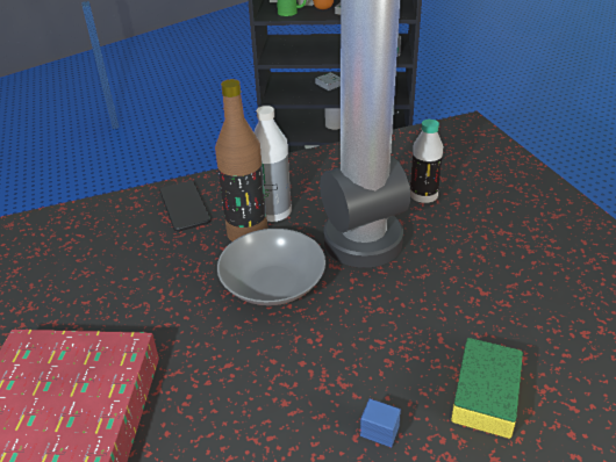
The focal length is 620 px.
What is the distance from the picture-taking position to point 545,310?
0.974m

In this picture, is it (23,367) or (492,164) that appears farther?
(492,164)

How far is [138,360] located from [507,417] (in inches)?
18.96

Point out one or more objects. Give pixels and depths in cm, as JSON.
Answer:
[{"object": "phone", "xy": [185, 206], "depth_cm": 119.8}, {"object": "bottle", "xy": [427, 163], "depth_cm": 113.9}, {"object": "bowl", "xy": [271, 266], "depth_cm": 106.4}, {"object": "sponge", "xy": [488, 388], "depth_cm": 82.0}]

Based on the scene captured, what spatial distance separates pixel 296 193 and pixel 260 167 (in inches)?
7.89

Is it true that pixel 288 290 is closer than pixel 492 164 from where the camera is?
Yes

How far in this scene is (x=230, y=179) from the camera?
1.028 meters

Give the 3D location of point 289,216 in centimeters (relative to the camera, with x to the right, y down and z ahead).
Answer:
(-3.4, -2.8, 117.6)

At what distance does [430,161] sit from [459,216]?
117 millimetres

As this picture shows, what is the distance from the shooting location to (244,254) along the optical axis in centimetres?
106.2

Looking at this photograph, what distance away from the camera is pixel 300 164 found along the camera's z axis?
4.315 feet

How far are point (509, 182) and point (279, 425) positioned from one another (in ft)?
2.275

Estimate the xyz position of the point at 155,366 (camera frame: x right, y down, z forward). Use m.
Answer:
(-0.221, 0.195, 0.904)

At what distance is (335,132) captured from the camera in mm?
2502

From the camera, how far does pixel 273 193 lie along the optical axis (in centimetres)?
112.5

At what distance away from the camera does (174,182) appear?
4.187 feet

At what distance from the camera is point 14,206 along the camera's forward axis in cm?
249.0
